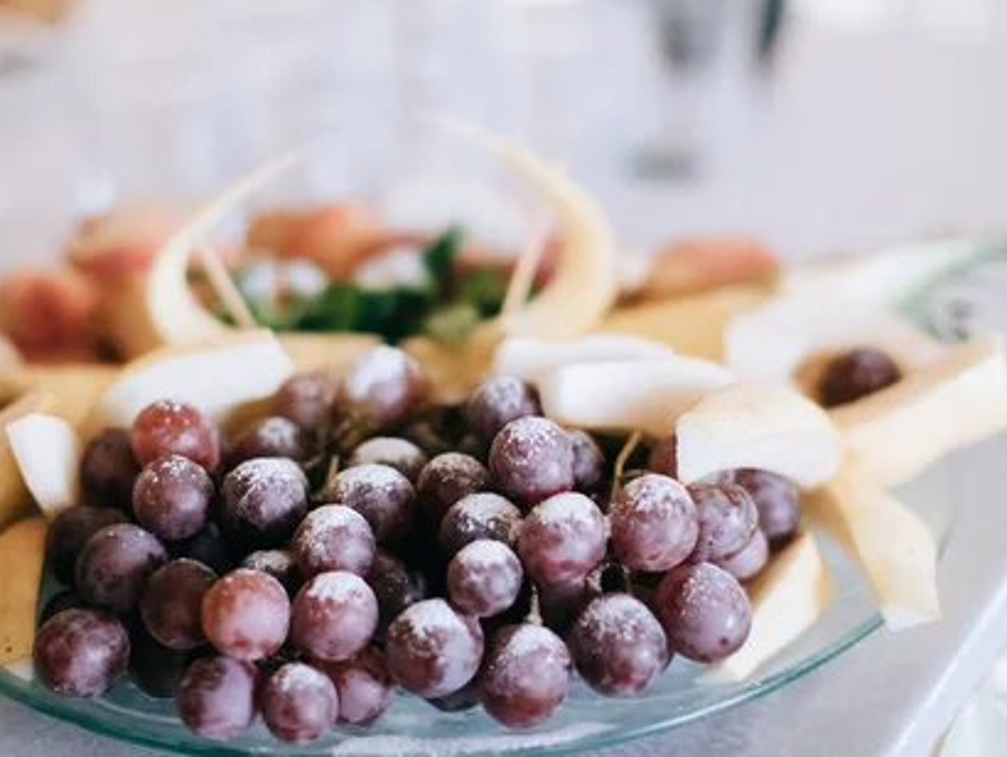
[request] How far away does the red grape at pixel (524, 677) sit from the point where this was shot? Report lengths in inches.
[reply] 19.1 inches from the camera.
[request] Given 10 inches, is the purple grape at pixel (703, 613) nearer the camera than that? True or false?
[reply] False.
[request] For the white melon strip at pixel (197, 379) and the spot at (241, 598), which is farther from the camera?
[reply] Looks like the white melon strip at pixel (197, 379).
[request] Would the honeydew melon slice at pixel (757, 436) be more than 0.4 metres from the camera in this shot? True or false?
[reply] True.
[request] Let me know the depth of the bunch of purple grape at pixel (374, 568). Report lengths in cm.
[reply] Roughly 50.9 centimetres from the viewpoint.
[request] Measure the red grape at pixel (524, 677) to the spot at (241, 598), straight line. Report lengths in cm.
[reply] Close to 6.5 centimetres.
